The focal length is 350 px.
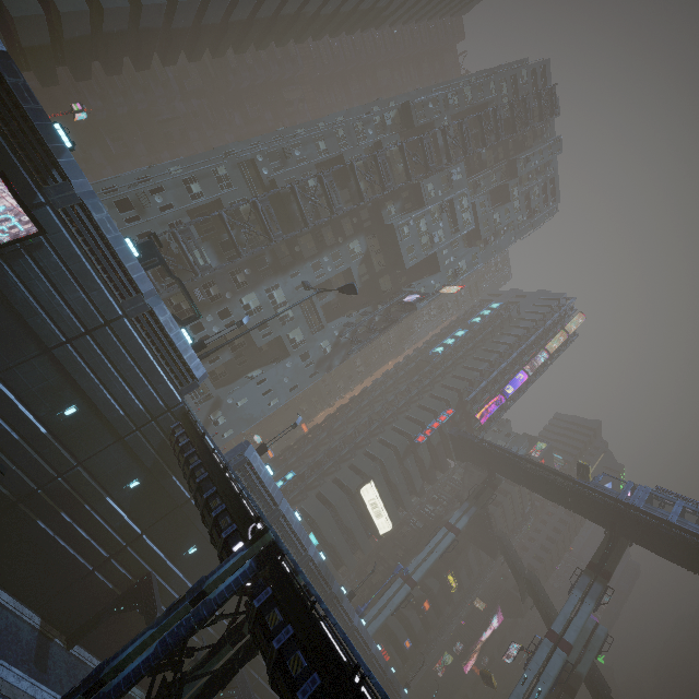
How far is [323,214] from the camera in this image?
38.9m

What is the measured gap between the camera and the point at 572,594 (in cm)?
3762

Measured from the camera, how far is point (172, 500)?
22.4 metres

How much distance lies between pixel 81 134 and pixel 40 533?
189ft

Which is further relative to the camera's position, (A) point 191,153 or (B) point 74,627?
(A) point 191,153

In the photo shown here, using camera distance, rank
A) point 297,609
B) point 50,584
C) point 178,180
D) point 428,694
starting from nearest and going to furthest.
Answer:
1. point 297,609
2. point 50,584
3. point 178,180
4. point 428,694

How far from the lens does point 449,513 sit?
63.7 m

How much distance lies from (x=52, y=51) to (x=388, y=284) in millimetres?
40290

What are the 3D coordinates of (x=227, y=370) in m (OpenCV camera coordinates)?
(-14.54, 2.54, 41.72)

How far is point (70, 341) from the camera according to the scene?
1809 cm

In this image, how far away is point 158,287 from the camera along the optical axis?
2983 cm

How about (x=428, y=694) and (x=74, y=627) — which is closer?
(x=74, y=627)

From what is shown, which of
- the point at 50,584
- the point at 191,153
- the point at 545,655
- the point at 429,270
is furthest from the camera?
the point at 191,153

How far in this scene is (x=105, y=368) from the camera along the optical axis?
62.0ft

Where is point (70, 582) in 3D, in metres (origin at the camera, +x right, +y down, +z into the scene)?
(-15.91, 13.29, 19.92)

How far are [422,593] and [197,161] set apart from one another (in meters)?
70.7

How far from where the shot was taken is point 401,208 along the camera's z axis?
4484 centimetres

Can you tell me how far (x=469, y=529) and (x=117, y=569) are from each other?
57467mm

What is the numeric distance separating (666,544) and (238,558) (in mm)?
45172

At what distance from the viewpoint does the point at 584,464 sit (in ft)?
158

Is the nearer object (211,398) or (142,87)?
(211,398)

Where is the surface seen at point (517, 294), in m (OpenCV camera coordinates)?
(37.96, -12.49, 79.12)

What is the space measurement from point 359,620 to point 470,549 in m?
36.0
